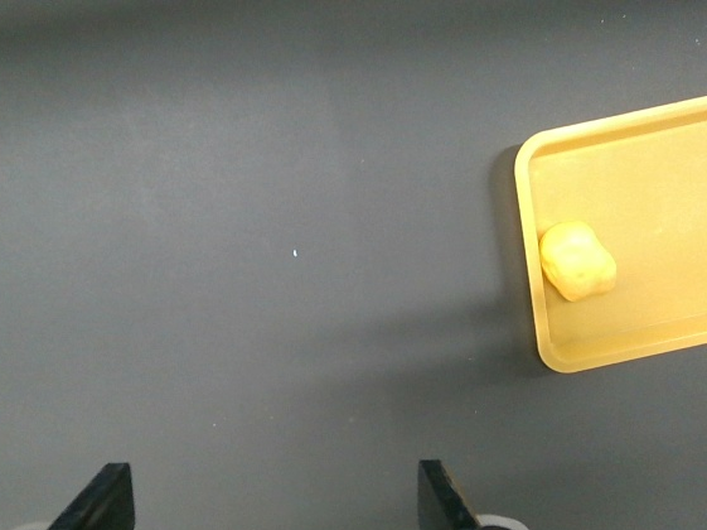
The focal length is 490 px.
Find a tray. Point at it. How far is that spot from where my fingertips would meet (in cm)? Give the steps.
Where the fingertips would meet: at (277, 493), depth ≈ 16.4 cm
Tray: at (626, 173), depth ≈ 53.4 cm
Ahead = object depth − fingertip depth = 53.4 − 16.4 = 37.0 cm
Right of the fingertips ≈ 36.3 cm
Down from the fingertips ≈ -21.1 cm
Distance = √(ahead² + right² + down²) = √(37.0² + 36.3² + (-21.1)²) = 56.0 cm
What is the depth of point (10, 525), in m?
0.58
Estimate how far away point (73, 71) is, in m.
0.50
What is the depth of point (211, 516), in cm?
58.7
